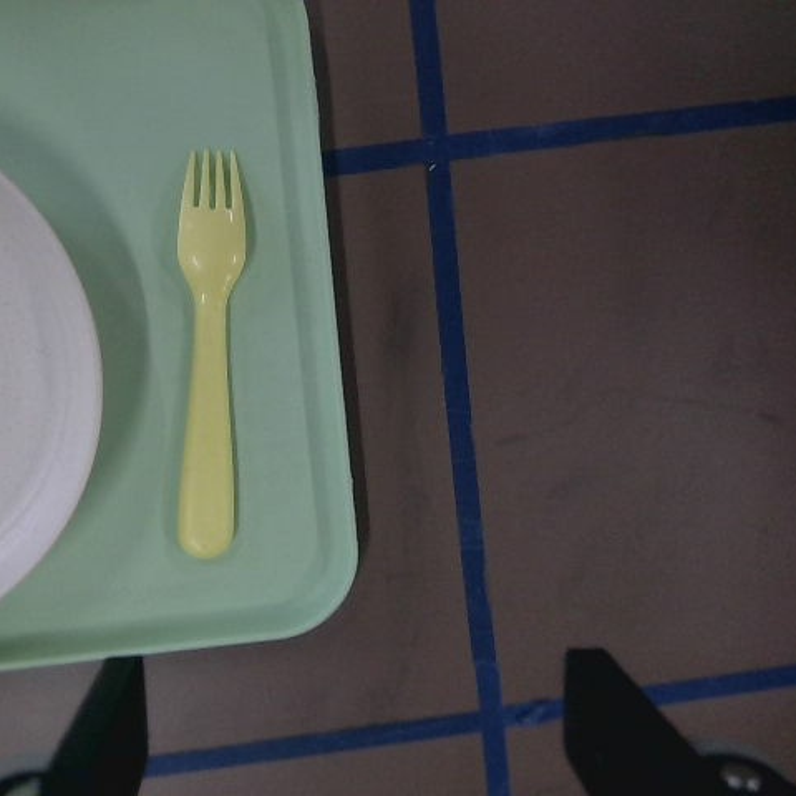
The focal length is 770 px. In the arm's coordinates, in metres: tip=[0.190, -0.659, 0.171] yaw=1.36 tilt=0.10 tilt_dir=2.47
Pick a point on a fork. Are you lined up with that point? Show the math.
Fork: at (211, 357)
Spot straight below the gripper: (310, 537)
Offset right in the image ~ -0.038 m
Offset up in the image ~ 0.073 m
Image right, in the arm's axes = (cos(yaw), sin(yaw)) = (cos(1.36), sin(1.36)) = (0.209, 0.978)
Image up, in the arm's axes = (-sin(yaw), cos(yaw)) = (-0.978, 0.209)
Move = offset right * image right + offset up * image up = -0.038 * (0.209, 0.978) + 0.073 * (-0.978, 0.209) = (-0.079, -0.022) m
Goal = tip + move = (0.190, -0.659) + (-0.079, -0.022) = (0.111, -0.681) m
Length of the move = sqrt((-0.079)**2 + (-0.022)**2) = 0.082 m
Lined up (within 0.02 m)? 0.082 >= 0.02, so no
